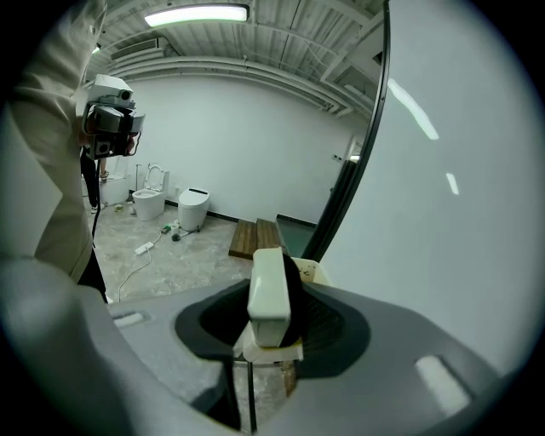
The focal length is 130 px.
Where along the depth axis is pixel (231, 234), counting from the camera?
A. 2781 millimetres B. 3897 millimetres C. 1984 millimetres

C

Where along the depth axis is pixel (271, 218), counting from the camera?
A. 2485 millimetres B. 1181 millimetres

A

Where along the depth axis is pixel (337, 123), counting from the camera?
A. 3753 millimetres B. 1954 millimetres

B

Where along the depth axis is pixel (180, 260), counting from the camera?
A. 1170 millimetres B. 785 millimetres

A

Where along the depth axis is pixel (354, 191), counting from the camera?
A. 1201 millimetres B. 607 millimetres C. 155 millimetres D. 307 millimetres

C

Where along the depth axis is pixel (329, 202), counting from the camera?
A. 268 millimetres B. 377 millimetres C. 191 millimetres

C

